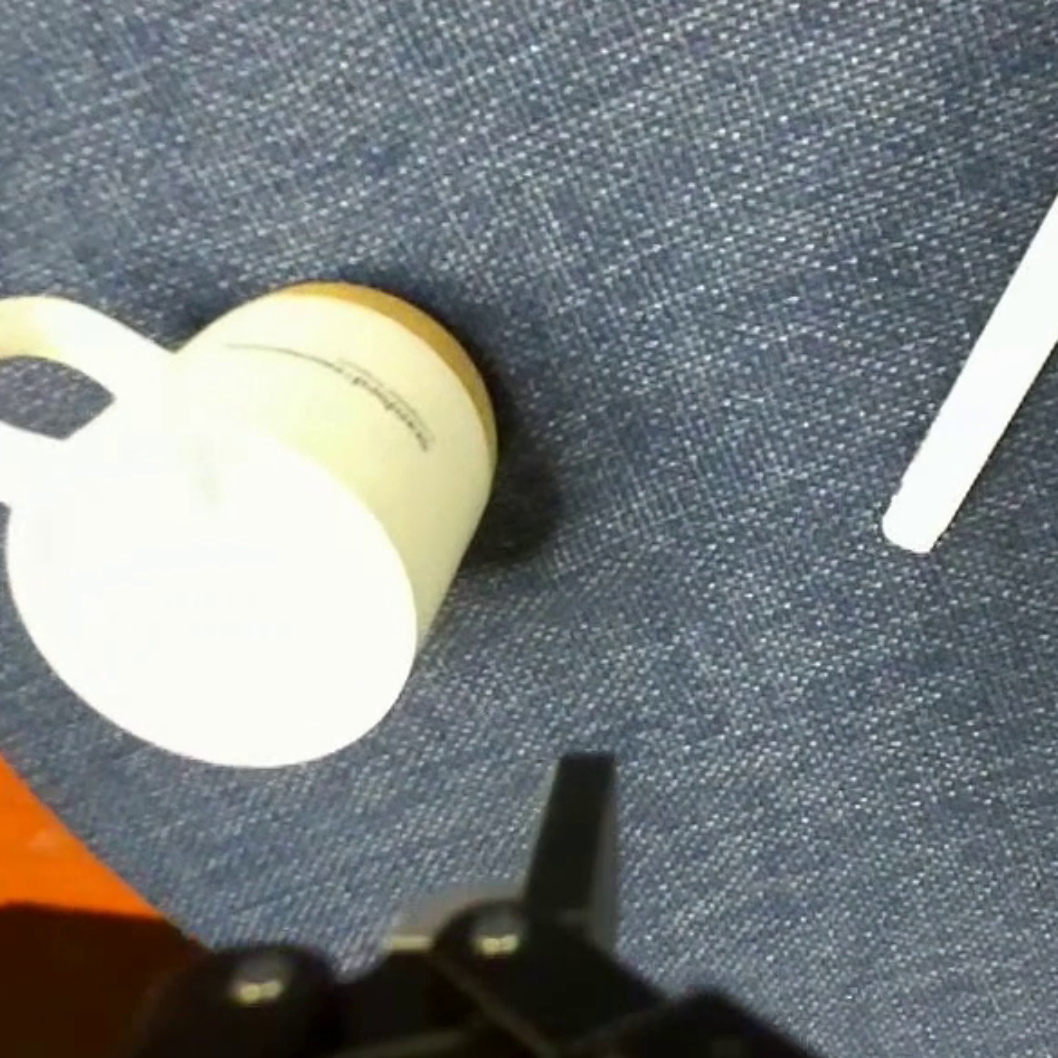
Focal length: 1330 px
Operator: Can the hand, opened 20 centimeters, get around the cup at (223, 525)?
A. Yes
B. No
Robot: A.
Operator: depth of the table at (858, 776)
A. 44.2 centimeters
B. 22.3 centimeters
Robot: A.
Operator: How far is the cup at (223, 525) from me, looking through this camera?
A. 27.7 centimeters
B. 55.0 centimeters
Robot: A.
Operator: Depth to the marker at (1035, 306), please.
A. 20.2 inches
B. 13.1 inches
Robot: B.
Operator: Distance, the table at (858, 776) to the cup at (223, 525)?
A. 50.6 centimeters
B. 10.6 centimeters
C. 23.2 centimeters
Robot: C.
